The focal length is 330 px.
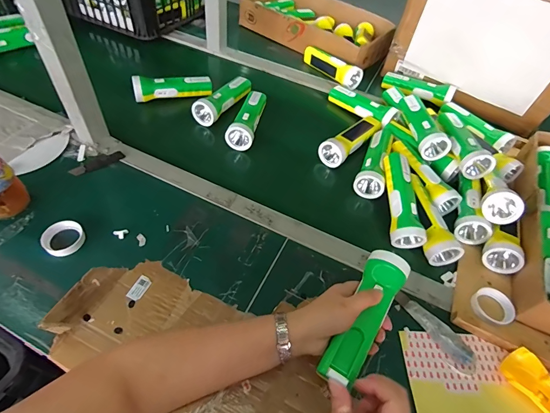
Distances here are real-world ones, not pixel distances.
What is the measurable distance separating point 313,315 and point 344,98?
558mm

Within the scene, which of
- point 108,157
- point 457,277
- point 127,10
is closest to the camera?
point 457,277

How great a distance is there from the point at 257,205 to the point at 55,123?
448 mm

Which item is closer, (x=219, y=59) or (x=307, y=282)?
(x=307, y=282)

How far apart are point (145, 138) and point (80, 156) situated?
0.17 m

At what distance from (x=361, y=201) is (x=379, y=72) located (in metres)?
0.45

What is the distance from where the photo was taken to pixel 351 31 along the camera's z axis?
3.119 feet

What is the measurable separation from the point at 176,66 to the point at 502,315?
994 mm

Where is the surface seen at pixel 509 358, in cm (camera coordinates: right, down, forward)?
(31.2, 20.3, 43.8)

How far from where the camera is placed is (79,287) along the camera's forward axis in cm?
42.6

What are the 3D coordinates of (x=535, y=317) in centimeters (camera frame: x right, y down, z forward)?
(35.1, 15.0, 44.4)

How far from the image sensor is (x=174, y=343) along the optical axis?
0.35 metres

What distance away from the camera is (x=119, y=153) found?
61.4 centimetres

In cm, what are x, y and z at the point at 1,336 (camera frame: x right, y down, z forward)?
(-50.8, 24.1, 60.9)

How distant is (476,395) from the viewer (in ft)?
1.35

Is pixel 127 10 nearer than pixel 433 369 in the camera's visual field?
No

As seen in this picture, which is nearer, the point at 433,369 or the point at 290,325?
the point at 290,325

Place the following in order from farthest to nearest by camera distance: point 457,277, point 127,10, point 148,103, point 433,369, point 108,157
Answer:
point 127,10, point 148,103, point 108,157, point 457,277, point 433,369

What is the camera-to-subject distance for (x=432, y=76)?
827mm

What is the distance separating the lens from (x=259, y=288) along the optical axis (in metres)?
0.48

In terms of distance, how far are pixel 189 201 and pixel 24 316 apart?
0.27m

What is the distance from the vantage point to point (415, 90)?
0.81 metres

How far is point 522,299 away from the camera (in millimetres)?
470
